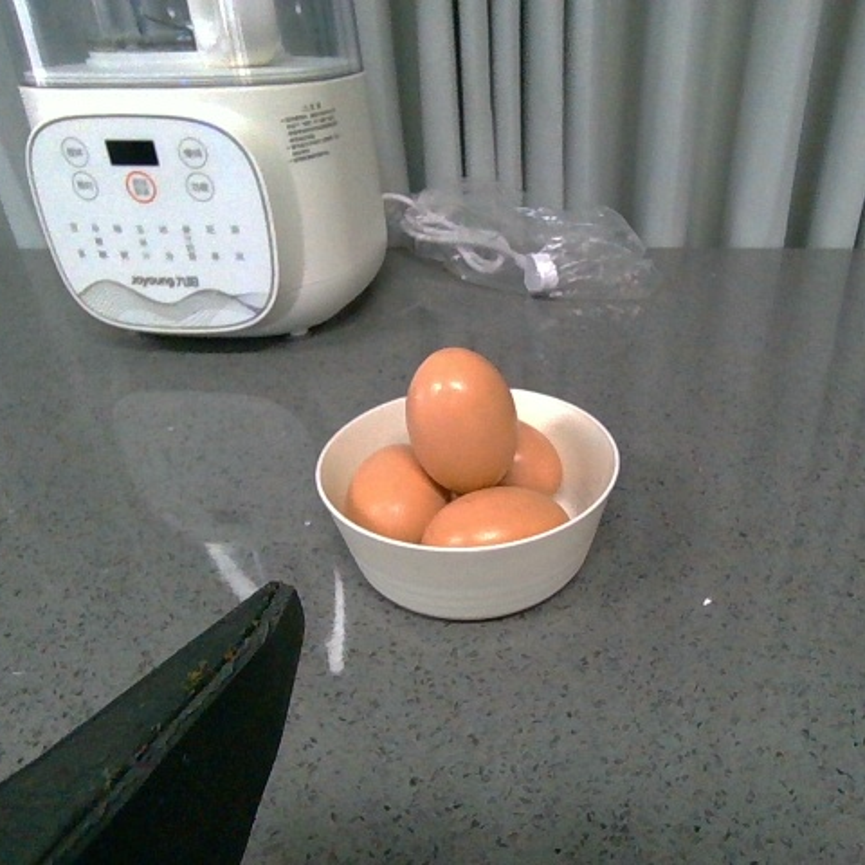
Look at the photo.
Q1. How far does the hand have to reach forward to get level with the white bowl located at (465, 577)? A rough figure will do. Spell it out.
A1. Eleven centimetres.

Q2. Can you tell me the distance from the gripper's fingers to the white appliance located at (197, 163)? A rough figure will do. Spell it out.
A2. Forty-one centimetres.

Q3. What is the distance that the fingertips are from the egg located at (462, 417)? A rough figure will do. Spell it out.
A3. Seventeen centimetres.

